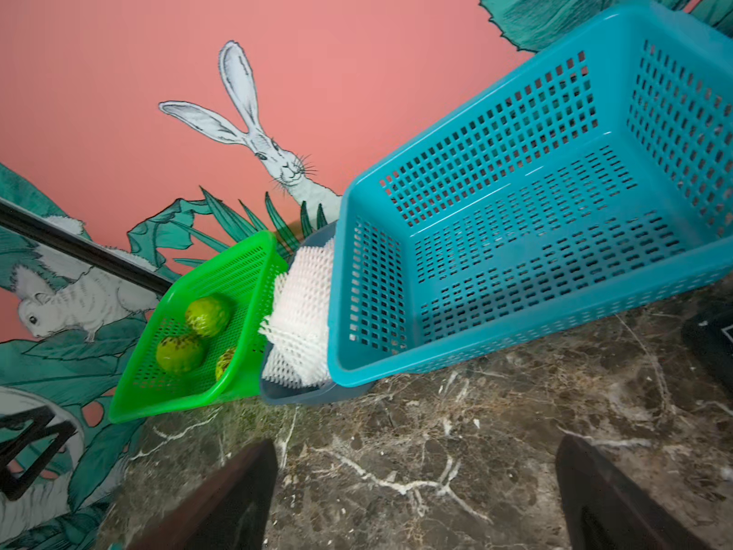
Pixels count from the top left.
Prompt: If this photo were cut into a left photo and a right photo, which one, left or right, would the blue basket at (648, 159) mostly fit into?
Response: right

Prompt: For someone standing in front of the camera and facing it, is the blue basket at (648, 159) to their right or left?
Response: left

